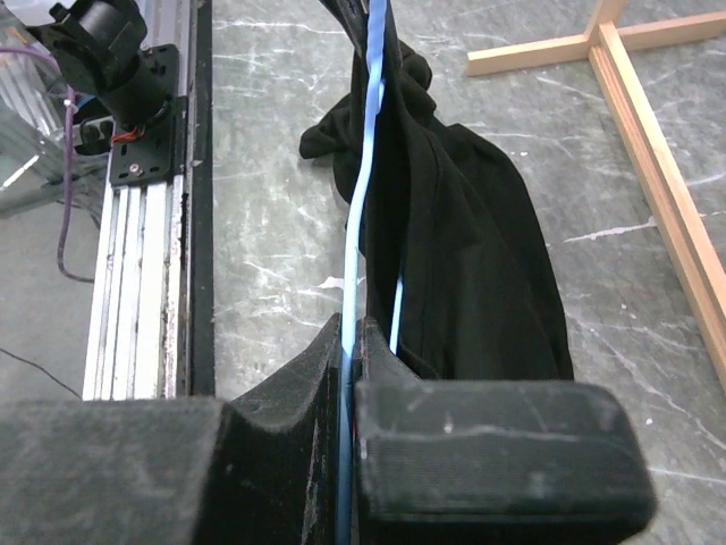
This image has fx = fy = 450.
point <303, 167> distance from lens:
18.5 inches
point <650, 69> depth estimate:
18.5 inches
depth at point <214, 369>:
15.7 inches
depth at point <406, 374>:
3.7 inches
